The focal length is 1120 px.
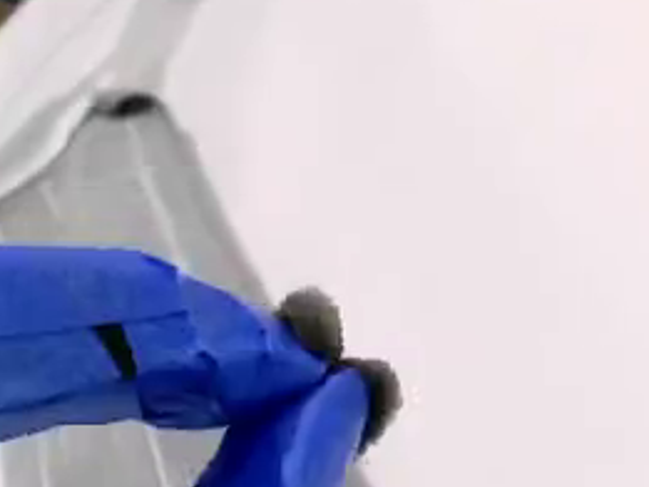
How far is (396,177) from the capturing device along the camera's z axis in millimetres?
311

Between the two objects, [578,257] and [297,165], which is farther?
[297,165]

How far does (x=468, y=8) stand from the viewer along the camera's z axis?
33.0cm

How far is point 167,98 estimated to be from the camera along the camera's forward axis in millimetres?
448

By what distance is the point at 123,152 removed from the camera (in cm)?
44.7

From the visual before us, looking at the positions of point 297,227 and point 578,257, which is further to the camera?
point 297,227

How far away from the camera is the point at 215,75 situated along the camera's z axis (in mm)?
427

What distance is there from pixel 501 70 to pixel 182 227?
0.13 meters

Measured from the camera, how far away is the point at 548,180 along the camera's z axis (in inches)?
10.48

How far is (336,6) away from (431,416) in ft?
0.60

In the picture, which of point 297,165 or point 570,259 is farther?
point 297,165

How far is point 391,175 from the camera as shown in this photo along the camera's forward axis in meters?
0.31

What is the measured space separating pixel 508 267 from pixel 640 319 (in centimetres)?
4.2

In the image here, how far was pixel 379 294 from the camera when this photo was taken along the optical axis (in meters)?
0.29

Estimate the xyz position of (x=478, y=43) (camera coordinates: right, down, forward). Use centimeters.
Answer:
(4.4, -5.7, 31.7)

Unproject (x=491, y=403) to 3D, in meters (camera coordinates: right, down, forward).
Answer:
(0.036, 0.035, 0.242)

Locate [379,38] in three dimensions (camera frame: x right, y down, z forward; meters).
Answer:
(0.017, -0.065, 0.357)

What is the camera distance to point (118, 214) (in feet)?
1.38

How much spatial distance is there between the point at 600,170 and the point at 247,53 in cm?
19.4

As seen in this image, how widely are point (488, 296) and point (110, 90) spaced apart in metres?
0.27

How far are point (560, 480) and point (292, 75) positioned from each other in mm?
204
